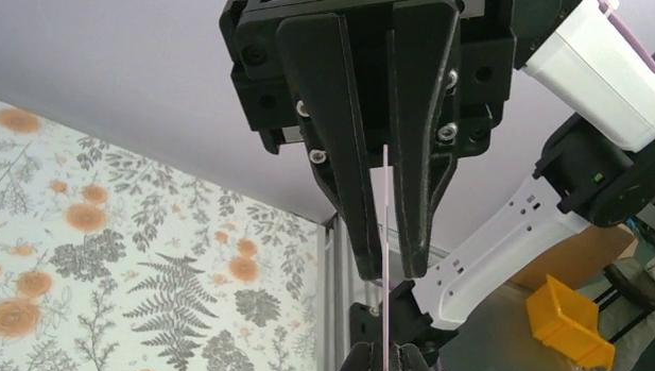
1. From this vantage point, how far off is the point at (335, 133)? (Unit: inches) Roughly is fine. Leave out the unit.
5
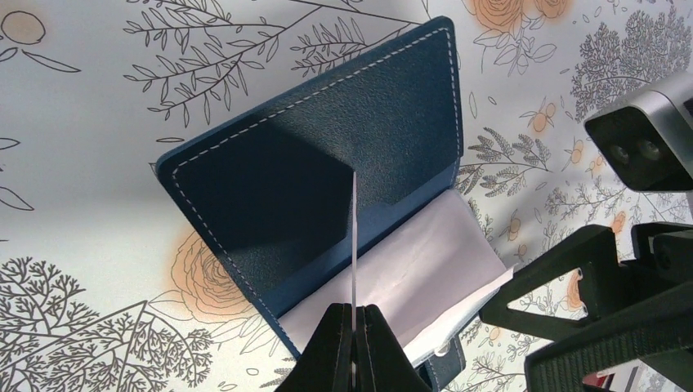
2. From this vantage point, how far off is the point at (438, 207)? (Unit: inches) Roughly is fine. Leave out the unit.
6
